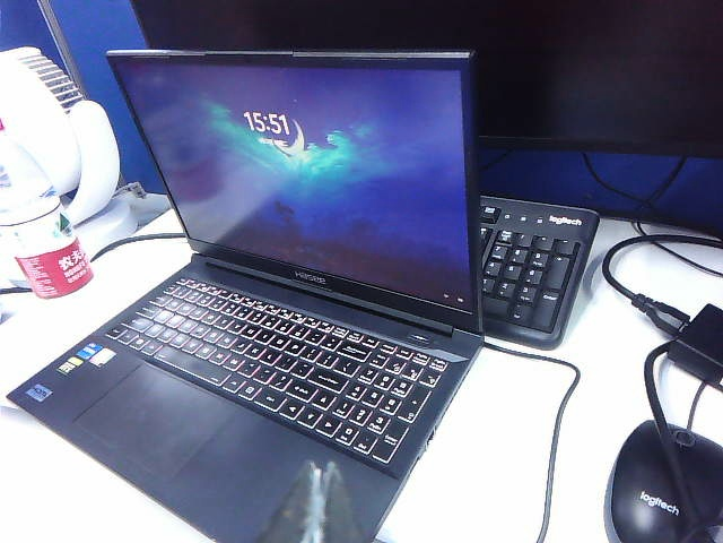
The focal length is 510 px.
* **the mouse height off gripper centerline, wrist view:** 0.191 m down
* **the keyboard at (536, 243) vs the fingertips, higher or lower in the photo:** higher
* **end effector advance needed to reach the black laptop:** 0.248 m
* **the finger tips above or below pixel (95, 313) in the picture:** below
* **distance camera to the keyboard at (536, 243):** 0.496 m
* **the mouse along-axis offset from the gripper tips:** 0.120 m
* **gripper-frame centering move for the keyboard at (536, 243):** 0.163 m right / 0.156 m down
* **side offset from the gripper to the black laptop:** 0.076 m left
